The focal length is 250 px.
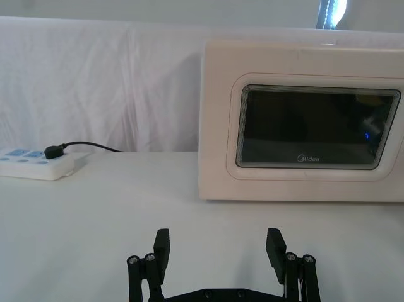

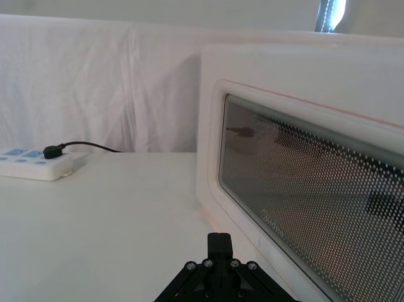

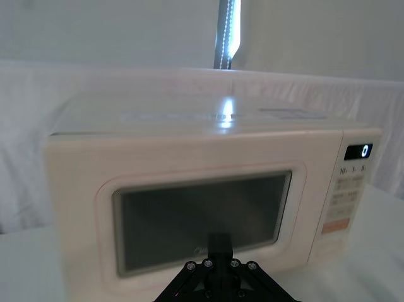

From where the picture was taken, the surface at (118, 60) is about 71.9 cm away.
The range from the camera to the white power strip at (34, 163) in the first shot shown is 47.4 cm.
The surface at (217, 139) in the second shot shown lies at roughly 34.3 cm from the camera.
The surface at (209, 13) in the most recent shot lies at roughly 77.9 cm from the camera.
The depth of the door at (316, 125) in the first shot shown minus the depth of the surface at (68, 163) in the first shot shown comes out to -13.5 cm.
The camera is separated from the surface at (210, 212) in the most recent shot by 30.9 cm.
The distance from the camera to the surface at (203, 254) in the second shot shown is 31.6 cm.
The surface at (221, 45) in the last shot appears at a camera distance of 83.0 cm.
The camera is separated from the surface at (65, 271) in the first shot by 28.0 cm.
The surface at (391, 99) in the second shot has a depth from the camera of 13.8 cm.
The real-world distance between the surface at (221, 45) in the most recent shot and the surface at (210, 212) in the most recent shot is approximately 67.6 cm.
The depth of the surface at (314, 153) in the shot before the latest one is 20.1 cm.
